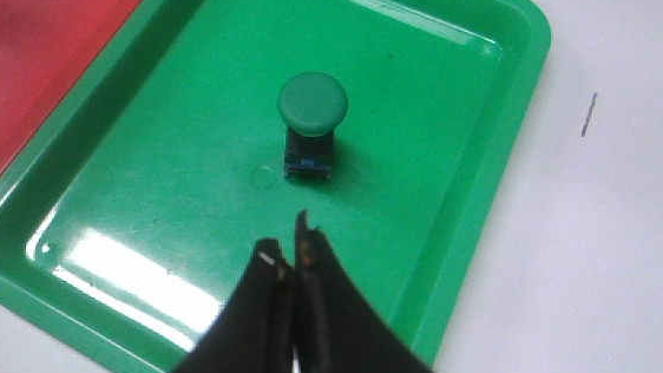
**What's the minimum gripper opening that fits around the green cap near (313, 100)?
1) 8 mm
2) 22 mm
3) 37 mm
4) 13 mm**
3

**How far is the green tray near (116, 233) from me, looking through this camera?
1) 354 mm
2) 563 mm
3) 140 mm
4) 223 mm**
1

